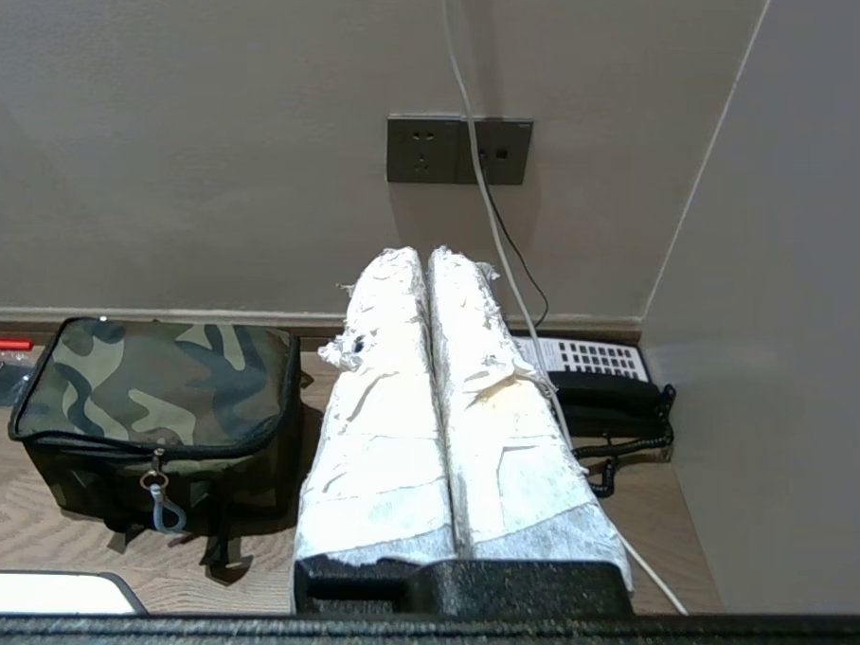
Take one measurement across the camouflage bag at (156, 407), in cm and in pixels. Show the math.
Real size: about 26.7 cm
Edge pixels: (149, 528), (161, 322)
Size in pixels = sqrt((161 - 149)^2 + (528 - 322)^2) = 206 px
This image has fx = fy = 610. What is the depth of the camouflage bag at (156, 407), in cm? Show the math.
Depth = focal length * real size / size in pixels = 610 * 26.7 / 206 = 79.1 cm
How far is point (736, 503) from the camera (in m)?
0.703
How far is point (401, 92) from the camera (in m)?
0.728
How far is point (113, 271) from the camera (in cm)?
94.2
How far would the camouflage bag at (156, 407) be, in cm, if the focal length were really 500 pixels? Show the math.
Depth = focal length * real size / size in pixels = 500 * 26.7 / 206 = 64.8 cm
